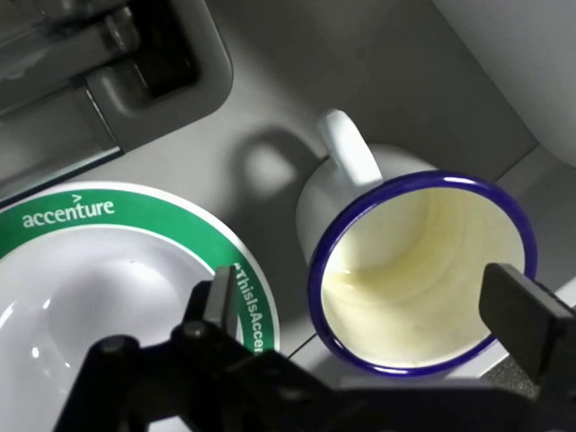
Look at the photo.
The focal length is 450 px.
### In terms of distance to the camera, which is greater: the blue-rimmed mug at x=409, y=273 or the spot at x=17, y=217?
The blue-rimmed mug at x=409, y=273.

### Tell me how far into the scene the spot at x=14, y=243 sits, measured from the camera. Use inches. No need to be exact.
7 inches.

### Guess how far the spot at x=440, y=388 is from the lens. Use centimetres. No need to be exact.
9 centimetres.

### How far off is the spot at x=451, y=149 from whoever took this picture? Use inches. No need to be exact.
10 inches.

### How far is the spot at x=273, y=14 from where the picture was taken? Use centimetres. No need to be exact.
21 centimetres.

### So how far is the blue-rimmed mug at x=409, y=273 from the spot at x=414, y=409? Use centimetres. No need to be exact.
17 centimetres.

